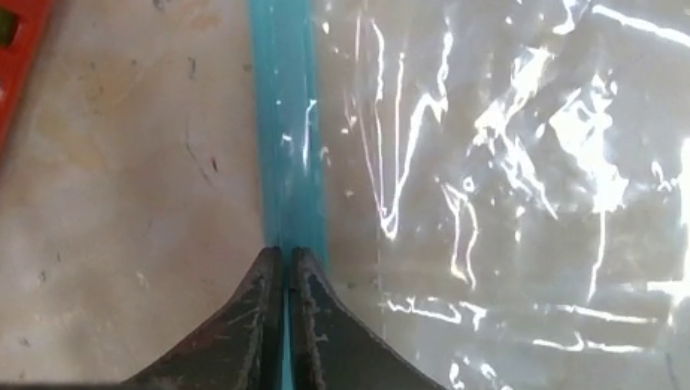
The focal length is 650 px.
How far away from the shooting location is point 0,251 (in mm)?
162

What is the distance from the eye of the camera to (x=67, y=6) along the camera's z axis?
6.11 inches

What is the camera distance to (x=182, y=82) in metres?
0.154

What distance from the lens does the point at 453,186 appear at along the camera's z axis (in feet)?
0.488

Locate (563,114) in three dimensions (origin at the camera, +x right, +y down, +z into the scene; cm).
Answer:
(4.8, -1.8, 14.5)

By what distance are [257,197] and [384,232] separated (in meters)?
0.031

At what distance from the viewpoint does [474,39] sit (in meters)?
0.146

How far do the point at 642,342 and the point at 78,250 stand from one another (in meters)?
0.135

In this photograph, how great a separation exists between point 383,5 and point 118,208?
81mm

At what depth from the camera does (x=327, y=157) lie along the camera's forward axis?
0.496 feet

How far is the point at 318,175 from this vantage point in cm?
15.2

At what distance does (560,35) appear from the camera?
0.471ft

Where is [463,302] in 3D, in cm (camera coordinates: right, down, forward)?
(2.7, 2.4, 15.1)

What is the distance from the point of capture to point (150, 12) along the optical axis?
6.03 inches

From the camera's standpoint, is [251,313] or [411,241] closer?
[251,313]

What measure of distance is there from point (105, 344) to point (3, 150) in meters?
0.056

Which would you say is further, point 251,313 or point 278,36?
point 278,36

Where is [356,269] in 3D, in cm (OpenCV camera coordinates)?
(0.2, 1.7, 15.3)

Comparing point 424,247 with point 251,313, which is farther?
point 424,247

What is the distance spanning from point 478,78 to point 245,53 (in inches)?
2.14
